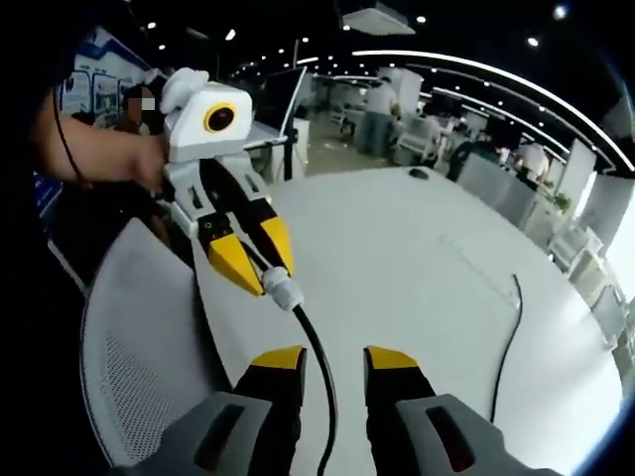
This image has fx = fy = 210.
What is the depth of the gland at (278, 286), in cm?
13.7
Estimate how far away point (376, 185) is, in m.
0.72
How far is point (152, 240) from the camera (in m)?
0.26
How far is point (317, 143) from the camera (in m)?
3.72
